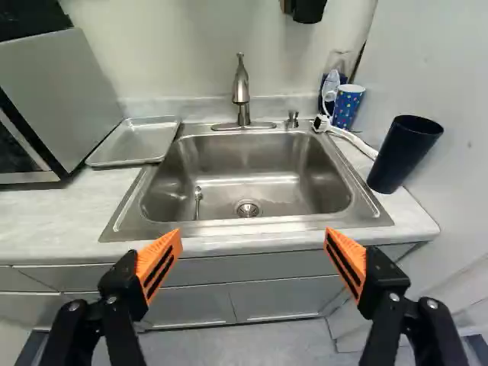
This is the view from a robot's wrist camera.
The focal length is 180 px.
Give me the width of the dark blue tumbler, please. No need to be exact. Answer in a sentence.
A grasp on the dark blue tumbler requires a jaw opening of about 8 cm.
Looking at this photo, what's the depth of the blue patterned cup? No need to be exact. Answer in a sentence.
The estimated depth of the blue patterned cup from the camera is 62 cm.
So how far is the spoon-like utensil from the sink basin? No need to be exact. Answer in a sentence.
A straight line from the spoon-like utensil to the sink basin would be 23 cm long.
